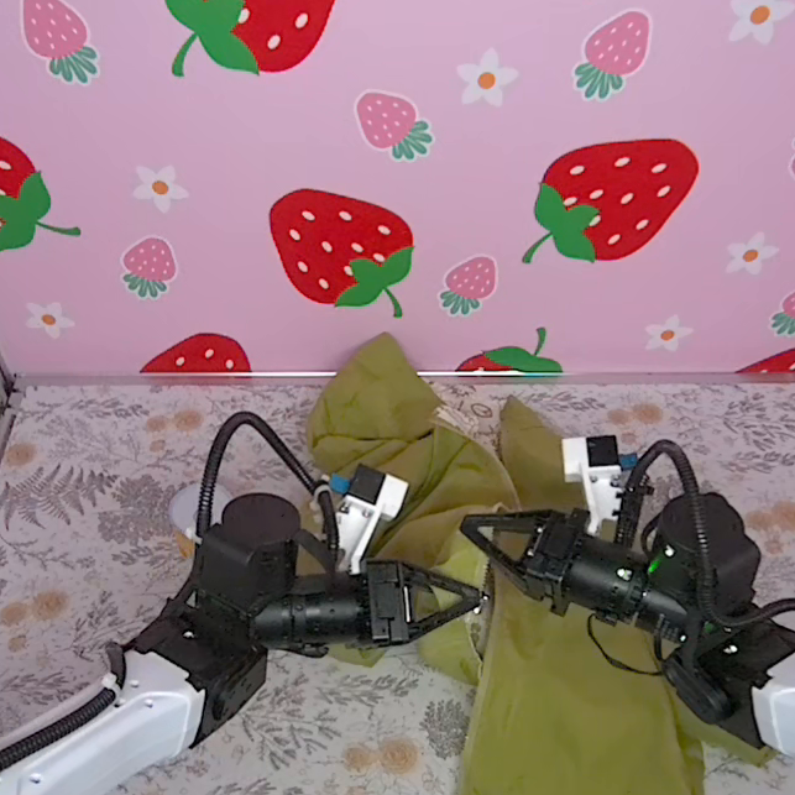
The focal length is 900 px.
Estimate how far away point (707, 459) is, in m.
1.160
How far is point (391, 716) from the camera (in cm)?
94.0
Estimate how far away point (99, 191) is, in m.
1.059
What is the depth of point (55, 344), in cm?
122.9
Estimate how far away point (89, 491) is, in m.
1.129
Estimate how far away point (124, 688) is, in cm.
56.9
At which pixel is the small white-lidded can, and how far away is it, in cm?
(184, 514), 102.5 cm
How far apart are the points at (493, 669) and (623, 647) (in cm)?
22.1
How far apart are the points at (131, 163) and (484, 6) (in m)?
0.425
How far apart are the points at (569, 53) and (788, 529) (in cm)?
60.4
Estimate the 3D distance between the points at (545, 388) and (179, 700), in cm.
78.9
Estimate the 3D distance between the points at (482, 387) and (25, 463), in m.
0.612
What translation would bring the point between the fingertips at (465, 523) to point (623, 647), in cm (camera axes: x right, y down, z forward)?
11.9, 9.4, -5.8
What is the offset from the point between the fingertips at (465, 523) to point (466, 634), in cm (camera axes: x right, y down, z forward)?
1.3, 11.9, 12.9
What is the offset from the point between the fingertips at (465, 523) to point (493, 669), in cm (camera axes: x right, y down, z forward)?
4.2, 15.6, 13.9
